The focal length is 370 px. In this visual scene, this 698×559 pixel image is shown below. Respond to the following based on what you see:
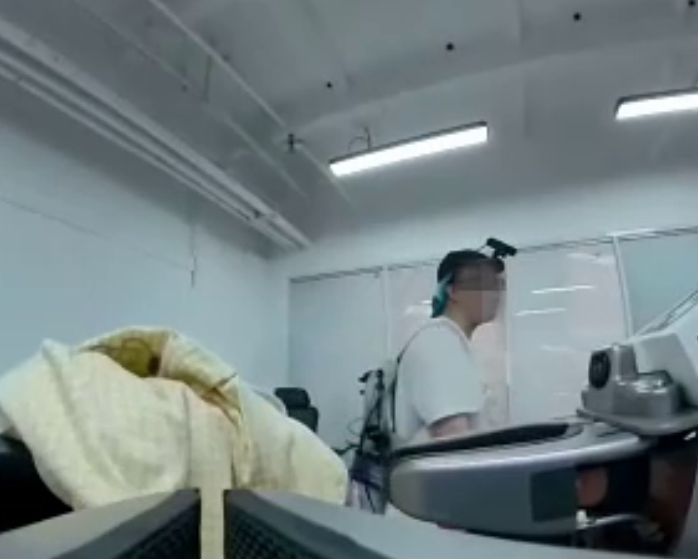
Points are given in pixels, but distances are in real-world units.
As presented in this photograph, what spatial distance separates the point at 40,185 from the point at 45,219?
0.220m

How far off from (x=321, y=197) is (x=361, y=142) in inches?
29.38

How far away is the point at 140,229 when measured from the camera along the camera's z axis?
242.0 cm

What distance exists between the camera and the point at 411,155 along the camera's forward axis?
274.5cm

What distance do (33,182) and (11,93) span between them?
59.3cm

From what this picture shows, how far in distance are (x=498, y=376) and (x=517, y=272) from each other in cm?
89.2

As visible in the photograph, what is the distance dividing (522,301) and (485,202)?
0.948 metres

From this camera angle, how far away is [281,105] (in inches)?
129.79

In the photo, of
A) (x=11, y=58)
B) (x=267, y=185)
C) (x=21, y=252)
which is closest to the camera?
(x=11, y=58)

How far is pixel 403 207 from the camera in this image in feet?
12.708

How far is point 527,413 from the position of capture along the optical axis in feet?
10.230

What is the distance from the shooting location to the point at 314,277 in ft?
13.037

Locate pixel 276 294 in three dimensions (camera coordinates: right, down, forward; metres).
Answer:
(-0.767, 0.159, 4.095)

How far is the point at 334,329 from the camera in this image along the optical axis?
148.30 inches

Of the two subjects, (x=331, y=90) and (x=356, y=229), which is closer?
(x=331, y=90)

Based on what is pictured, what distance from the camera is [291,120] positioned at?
3.245 metres

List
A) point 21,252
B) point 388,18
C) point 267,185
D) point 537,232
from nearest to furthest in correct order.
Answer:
point 21,252 < point 388,18 < point 537,232 < point 267,185

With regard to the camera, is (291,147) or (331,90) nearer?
(291,147)

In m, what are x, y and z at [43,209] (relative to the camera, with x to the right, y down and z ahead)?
(-1.694, -0.450, 1.659)

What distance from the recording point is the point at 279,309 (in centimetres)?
400.9

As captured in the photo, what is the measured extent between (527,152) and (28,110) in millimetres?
4047

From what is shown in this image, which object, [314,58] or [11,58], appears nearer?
[11,58]

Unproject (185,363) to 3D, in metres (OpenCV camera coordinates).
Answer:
(-0.090, 0.049, 0.196)
